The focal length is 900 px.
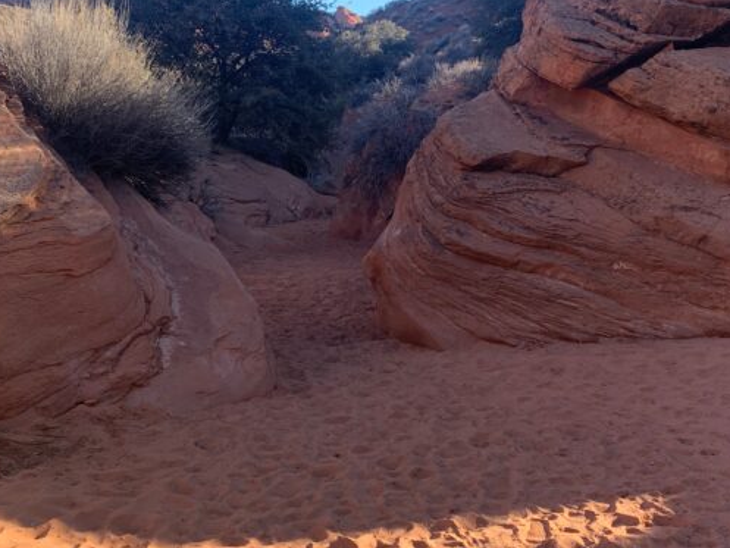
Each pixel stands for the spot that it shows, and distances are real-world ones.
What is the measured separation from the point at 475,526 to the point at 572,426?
1599mm

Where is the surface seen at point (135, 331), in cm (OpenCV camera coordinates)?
(-162, 41, 626)

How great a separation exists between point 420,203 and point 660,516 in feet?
15.7

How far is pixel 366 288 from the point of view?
10751 mm

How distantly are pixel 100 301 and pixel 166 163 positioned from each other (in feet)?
10.2

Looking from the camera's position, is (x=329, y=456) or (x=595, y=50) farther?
(x=595, y=50)

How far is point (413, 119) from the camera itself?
14.2m

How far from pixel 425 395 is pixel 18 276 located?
9.45ft

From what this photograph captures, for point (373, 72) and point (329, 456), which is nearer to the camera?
point (329, 456)

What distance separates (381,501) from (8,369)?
2.51 metres

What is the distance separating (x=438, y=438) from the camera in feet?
18.0

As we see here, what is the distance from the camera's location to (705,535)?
13.6ft

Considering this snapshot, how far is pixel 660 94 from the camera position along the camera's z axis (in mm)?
7951

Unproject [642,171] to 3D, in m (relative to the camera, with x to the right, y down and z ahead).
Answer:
(2.40, -0.88, 7.89)

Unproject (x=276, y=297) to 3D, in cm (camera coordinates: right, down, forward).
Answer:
(-105, 28, 1056)

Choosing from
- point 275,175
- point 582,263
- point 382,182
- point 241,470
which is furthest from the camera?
point 275,175

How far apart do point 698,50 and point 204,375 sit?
5.22 m

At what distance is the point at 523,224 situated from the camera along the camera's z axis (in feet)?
25.7

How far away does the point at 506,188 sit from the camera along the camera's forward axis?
809 centimetres

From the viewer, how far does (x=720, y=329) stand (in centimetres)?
712

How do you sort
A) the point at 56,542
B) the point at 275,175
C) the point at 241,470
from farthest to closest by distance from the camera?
the point at 275,175
the point at 241,470
the point at 56,542

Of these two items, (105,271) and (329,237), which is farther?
(329,237)

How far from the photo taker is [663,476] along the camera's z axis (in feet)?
15.9
